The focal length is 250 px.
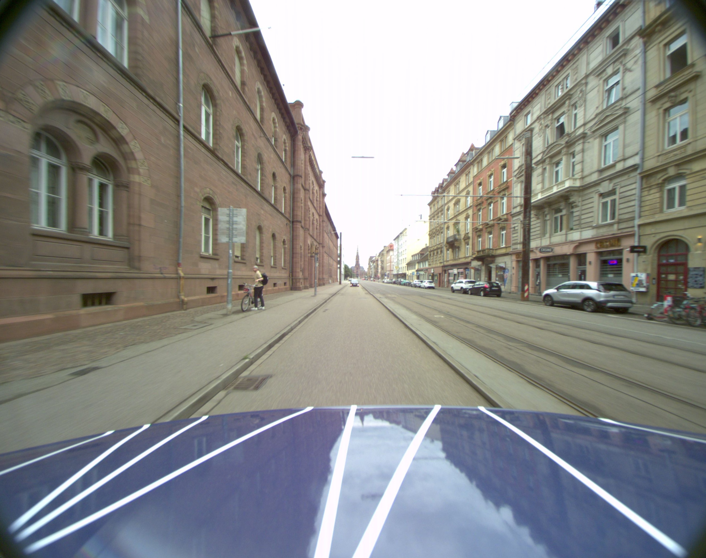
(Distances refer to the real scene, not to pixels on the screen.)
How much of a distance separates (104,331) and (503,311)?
14802 millimetres

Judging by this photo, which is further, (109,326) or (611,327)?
(611,327)

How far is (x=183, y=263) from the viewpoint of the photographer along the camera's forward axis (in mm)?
9995

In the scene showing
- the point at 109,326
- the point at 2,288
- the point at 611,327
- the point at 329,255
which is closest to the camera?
the point at 2,288

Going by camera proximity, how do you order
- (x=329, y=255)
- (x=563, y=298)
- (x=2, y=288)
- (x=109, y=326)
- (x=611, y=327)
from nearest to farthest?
(x=2, y=288)
(x=109, y=326)
(x=611, y=327)
(x=563, y=298)
(x=329, y=255)

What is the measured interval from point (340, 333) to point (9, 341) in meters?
6.87

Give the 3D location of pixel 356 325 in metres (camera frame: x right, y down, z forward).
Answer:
(0.06, 1.53, 8.71)

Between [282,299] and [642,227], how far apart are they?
2197 cm

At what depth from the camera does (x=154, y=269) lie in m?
8.53

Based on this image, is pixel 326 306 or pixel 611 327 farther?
pixel 326 306

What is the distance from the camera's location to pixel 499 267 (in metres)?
28.9

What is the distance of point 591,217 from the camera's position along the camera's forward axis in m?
17.4

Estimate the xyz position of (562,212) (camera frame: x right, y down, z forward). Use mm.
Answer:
(16502, -5489, 19615)

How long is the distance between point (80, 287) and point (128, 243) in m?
2.07

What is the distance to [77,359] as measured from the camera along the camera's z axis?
4424 mm

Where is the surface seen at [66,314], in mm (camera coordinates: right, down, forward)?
(-6765, 772, 5814)

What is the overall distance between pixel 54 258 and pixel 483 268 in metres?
35.2

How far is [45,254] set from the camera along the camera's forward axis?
570 centimetres

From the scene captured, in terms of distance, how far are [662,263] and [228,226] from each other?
2185 cm

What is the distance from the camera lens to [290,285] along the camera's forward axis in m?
25.7

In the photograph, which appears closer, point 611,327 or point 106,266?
point 106,266

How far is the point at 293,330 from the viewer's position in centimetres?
791

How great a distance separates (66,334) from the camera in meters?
5.72
